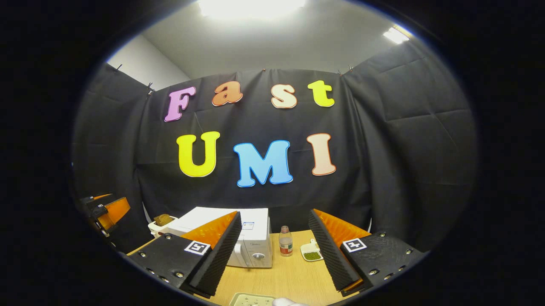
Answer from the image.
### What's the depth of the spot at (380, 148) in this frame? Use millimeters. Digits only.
659

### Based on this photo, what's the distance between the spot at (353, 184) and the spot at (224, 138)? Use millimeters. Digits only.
911

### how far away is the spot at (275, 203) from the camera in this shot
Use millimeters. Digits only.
766

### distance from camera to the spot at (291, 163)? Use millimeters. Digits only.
813

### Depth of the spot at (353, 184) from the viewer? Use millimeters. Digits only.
776

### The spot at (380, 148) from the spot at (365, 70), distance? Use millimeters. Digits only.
737

